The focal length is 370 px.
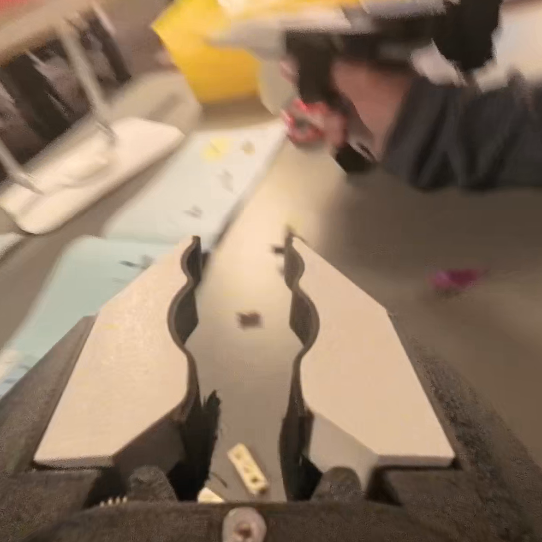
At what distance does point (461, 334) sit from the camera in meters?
0.201

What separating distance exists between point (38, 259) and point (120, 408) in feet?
1.171

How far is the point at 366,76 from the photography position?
0.251 metres

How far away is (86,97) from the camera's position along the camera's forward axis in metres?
3.053

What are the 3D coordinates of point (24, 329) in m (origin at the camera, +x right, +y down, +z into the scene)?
(-0.200, 0.047, 0.285)

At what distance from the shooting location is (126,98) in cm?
66.3

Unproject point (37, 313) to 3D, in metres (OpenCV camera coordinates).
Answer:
(-0.193, 0.035, 0.290)

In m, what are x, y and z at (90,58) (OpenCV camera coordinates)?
(-1.676, -1.945, 3.347)

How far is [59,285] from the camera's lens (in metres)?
0.297

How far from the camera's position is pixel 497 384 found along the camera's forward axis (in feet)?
0.588

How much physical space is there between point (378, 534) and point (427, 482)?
0.015m

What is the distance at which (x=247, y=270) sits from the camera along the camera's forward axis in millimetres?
273

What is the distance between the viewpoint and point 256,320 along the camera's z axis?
0.239m

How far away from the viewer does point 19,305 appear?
0.311m
